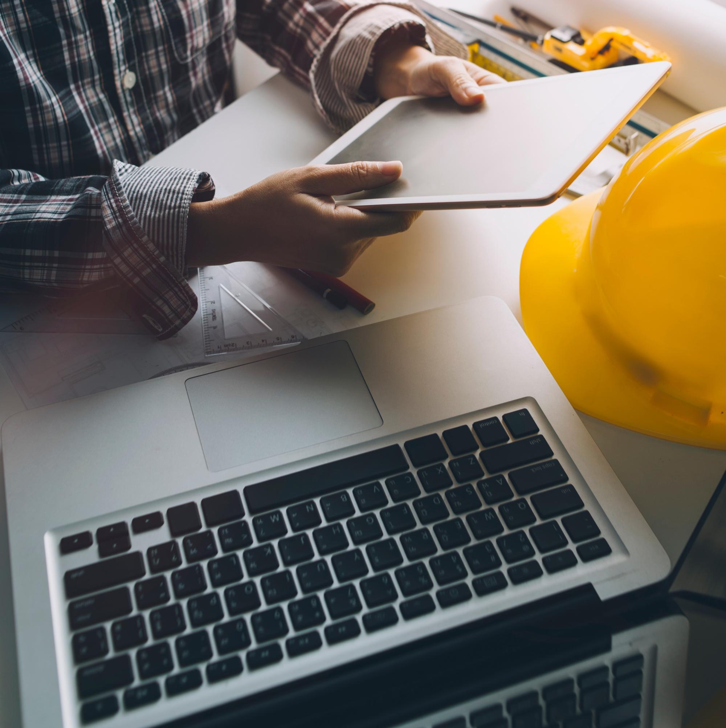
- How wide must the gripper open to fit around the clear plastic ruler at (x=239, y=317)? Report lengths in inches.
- 3 inches
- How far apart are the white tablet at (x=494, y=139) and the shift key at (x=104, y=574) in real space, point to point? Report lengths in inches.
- 15 inches
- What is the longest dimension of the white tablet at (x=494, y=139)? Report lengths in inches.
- 10 inches
